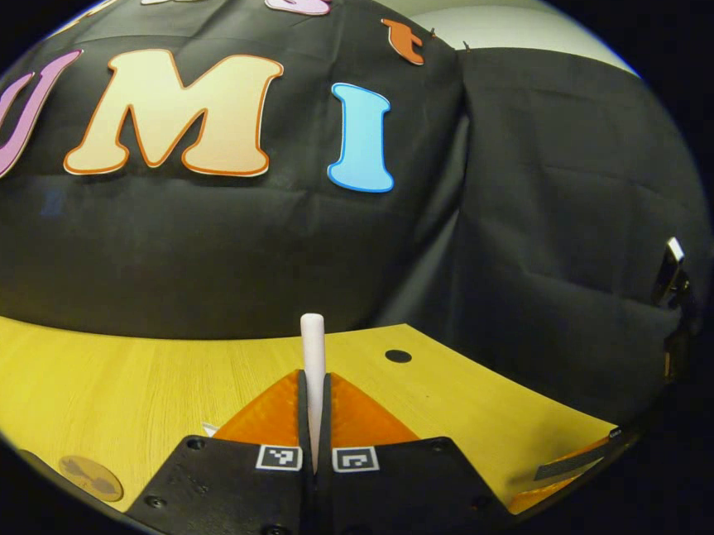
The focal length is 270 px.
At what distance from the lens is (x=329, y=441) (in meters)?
0.075

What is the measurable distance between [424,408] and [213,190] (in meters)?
0.516

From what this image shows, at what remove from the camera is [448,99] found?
64.2cm

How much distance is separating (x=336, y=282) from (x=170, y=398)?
38.4 cm

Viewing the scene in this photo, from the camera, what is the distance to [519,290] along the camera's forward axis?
689mm

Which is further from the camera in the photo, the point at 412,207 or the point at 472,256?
the point at 472,256

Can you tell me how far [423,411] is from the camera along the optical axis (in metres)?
0.341

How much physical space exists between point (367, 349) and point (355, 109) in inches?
22.60

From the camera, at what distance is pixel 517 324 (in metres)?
0.698

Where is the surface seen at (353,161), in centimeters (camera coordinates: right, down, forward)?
(-0.1, -24.0, 49.1)

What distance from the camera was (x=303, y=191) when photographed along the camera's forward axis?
45.1 centimetres

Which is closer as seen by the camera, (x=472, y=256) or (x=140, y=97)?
(x=140, y=97)

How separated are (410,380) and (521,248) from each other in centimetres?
54.8

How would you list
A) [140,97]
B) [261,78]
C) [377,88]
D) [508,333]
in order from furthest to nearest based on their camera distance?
[508,333], [377,88], [261,78], [140,97]

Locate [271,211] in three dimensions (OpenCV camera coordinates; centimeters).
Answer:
(-14.5, -11.0, 42.7)

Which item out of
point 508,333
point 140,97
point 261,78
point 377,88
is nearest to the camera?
point 140,97

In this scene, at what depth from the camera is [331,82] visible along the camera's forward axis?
1.447 ft

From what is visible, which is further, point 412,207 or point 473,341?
point 473,341

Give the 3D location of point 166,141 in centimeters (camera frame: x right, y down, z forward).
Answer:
(-29.0, -22.8, 29.0)

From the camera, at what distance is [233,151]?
36.6 cm

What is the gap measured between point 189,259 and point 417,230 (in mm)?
510

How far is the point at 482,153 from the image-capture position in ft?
2.308

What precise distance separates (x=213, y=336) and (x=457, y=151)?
2.789 ft
